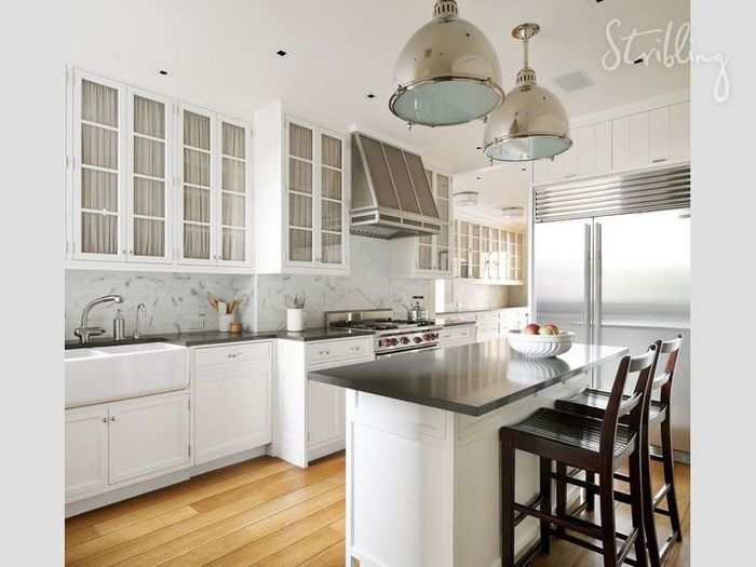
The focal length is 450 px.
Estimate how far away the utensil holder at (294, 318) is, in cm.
363.5
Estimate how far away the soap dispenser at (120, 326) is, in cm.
307.8
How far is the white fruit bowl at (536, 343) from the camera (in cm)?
222.5
